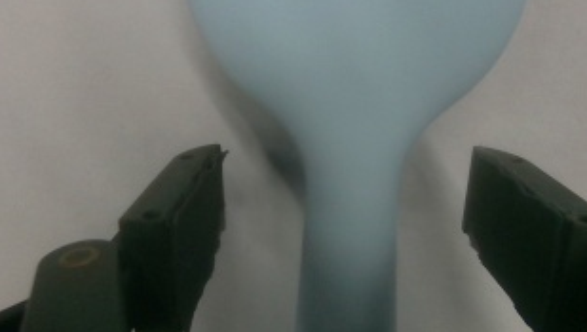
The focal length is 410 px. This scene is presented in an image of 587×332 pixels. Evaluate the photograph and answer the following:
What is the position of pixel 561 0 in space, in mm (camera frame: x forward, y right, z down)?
(116, 79, -49)

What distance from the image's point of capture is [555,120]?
12.0 centimetres

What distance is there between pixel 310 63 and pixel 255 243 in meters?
0.066

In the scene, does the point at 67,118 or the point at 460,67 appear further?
the point at 67,118

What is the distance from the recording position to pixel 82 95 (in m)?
0.116

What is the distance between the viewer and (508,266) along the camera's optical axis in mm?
78

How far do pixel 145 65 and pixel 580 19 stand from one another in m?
0.128

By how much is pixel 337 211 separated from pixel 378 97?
23mm

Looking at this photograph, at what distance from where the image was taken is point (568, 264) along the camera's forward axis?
6.5 cm

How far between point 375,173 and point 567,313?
0.128 feet

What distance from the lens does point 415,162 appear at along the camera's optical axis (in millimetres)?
121

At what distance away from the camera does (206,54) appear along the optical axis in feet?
0.380

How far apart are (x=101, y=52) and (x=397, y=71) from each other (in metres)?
0.085

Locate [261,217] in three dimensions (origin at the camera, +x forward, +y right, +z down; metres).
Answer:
(0.122, -0.009, 0.015)

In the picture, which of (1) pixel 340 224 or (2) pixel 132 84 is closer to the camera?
(1) pixel 340 224

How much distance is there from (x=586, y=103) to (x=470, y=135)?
1.46 inches

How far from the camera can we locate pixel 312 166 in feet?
0.260

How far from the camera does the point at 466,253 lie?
0.125 metres

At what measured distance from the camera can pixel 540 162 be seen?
12.2cm

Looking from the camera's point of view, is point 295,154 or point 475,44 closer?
point 475,44

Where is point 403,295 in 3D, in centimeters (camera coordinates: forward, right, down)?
(12.6, 3.3, 3.9)
